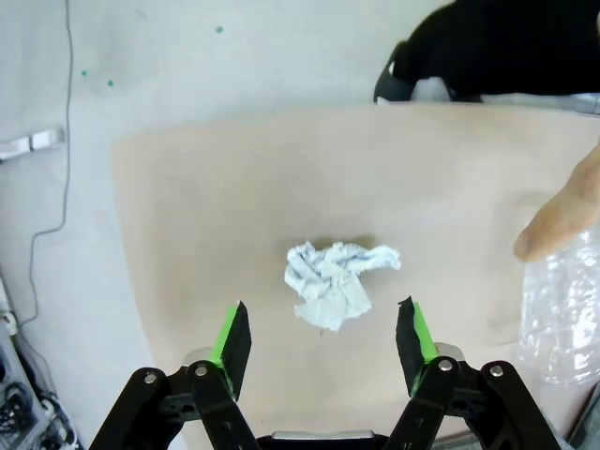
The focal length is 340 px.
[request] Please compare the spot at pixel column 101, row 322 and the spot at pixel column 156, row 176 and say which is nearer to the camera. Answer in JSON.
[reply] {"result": "spot at pixel column 156, row 176"}
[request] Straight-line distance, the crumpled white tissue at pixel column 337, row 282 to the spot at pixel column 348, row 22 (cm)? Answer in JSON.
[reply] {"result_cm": 102.6}
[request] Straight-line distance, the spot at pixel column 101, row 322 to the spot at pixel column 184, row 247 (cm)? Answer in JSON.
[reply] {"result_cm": 123.9}
